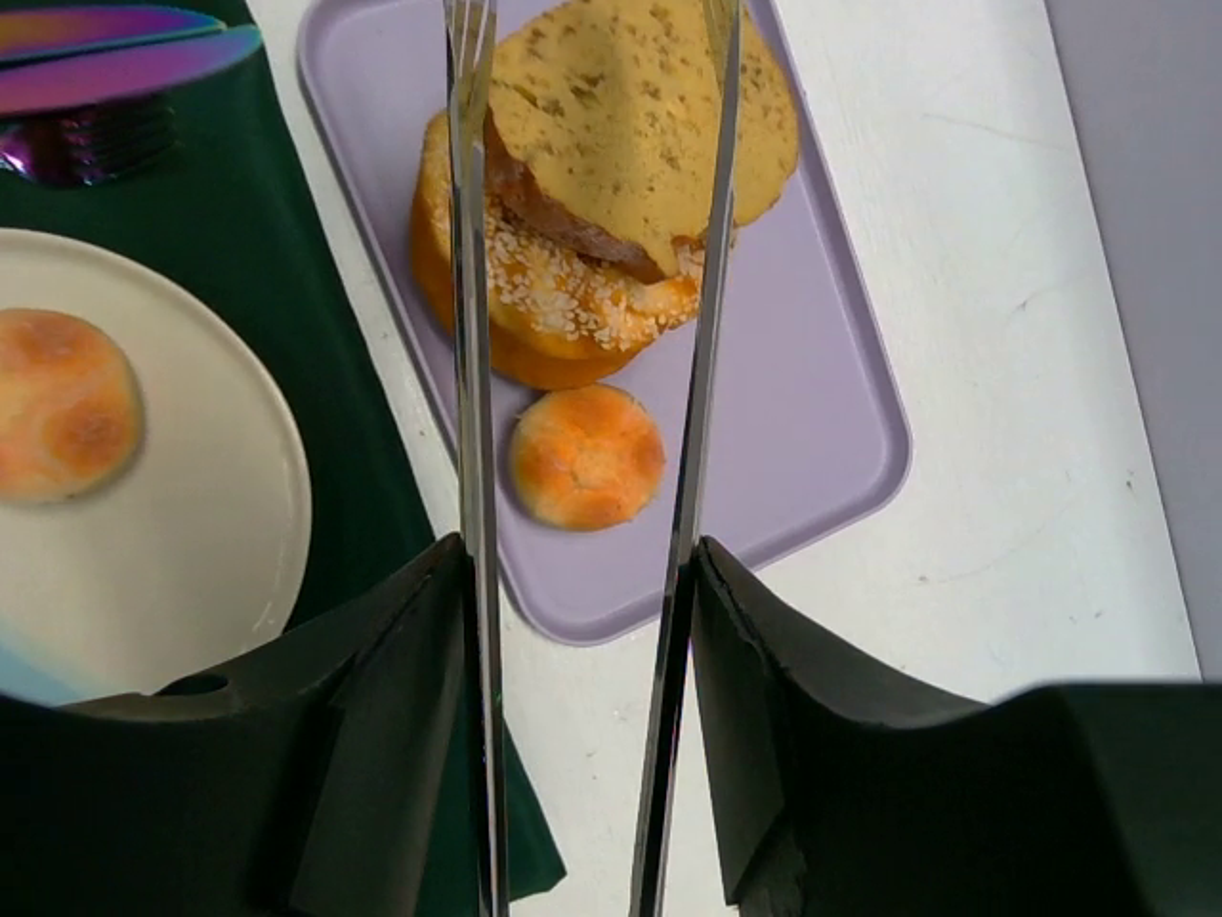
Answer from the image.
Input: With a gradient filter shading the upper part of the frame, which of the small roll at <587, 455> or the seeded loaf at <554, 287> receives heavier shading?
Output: the seeded loaf
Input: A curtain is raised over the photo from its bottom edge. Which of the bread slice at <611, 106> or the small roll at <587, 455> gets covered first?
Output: the small roll
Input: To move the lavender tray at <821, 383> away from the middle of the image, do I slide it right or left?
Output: right
